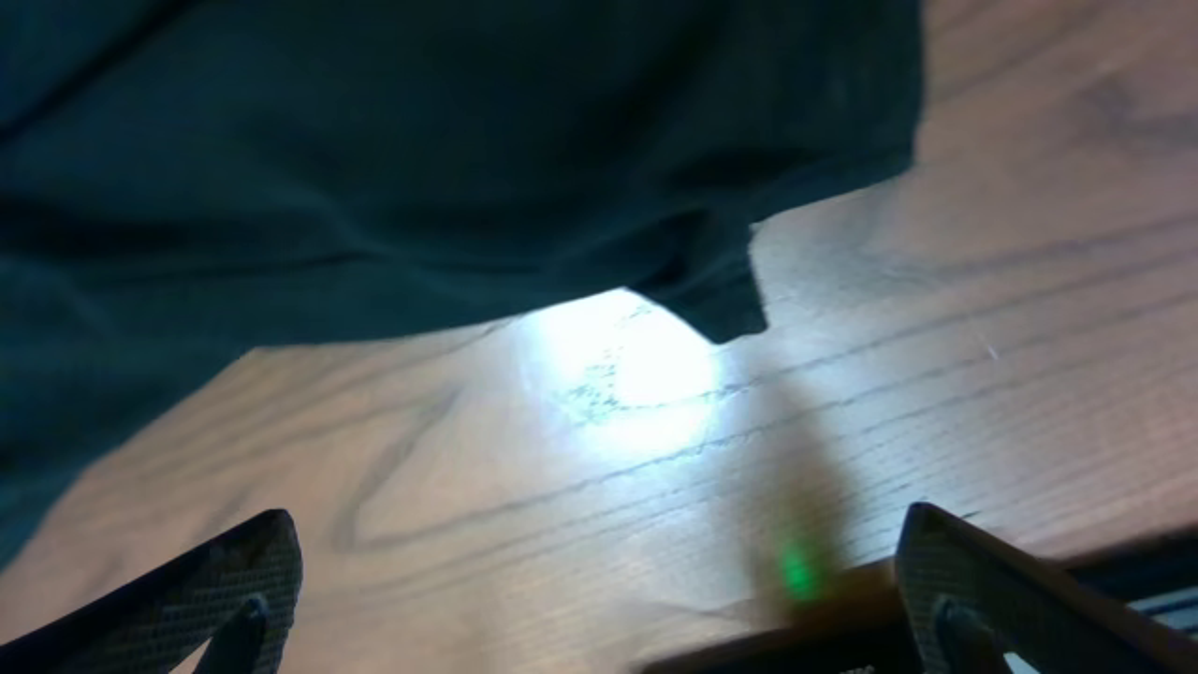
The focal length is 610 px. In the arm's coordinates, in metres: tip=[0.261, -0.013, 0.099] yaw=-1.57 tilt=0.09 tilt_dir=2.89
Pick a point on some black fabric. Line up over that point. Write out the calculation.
Black fabric: at (306, 171)
Spot straight below the gripper: (602, 280)
Gap right in the picture ≈ -0.085 m
Gap up in the picture ≈ 0.033 m
Picture right, in the arm's axes = (cos(yaw), sin(yaw)) = (cos(-1.57), sin(-1.57)) = (0.001, -1.000)
Picture up, in the arm's axes = (-sin(yaw), cos(yaw)) = (1.000, 0.001)
Move = gap right × picture right + gap up × picture up = -0.085 × (0.001, -1.000) + 0.033 × (1.000, 0.001) = (0.033, 0.085) m
Target = tip + move = (0.261, -0.013) + (0.033, 0.085) = (0.294, 0.072) m
Distance to move = √(0.033² + 0.085²) = 0.091 m
Already lined up (within 0.02 m)? 0.091 ≥ 0.02, so no
